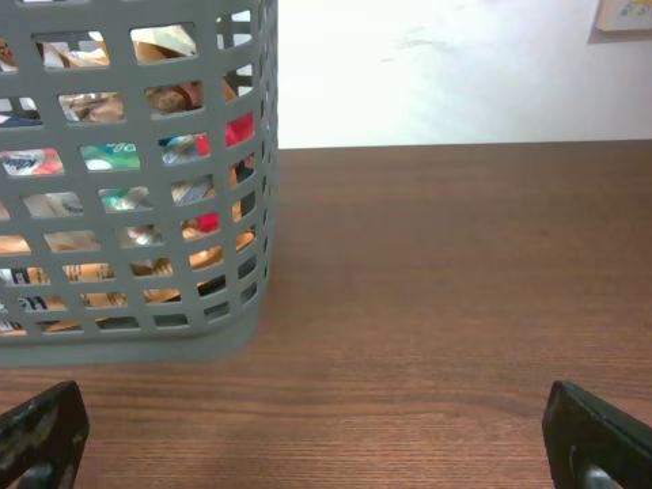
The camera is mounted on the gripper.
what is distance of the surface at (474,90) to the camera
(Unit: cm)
Relative to the camera, the surface at (474,90) sits at a depth of 57.1 centimetres.

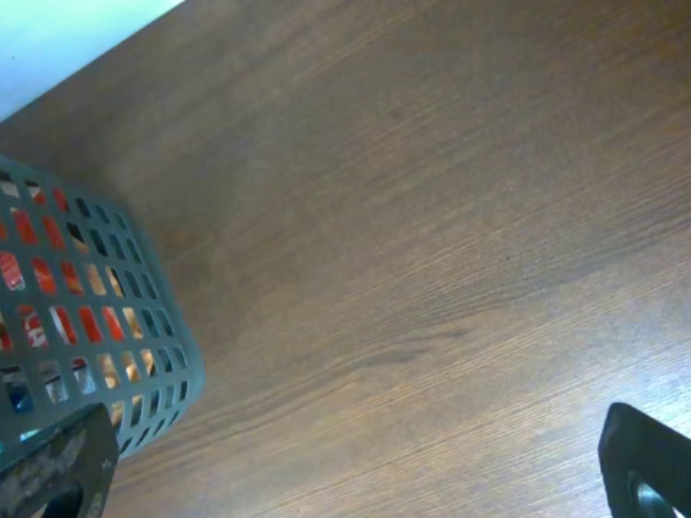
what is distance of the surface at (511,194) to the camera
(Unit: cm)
Relative to the camera, the surface at (511,194) sits at a depth of 39.0 centimetres.

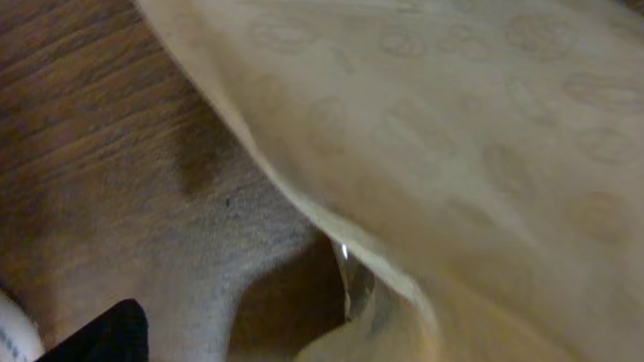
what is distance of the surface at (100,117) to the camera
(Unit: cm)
Relative to the camera, the surface at (100,117) sits at a depth of 11.1 centimetres.

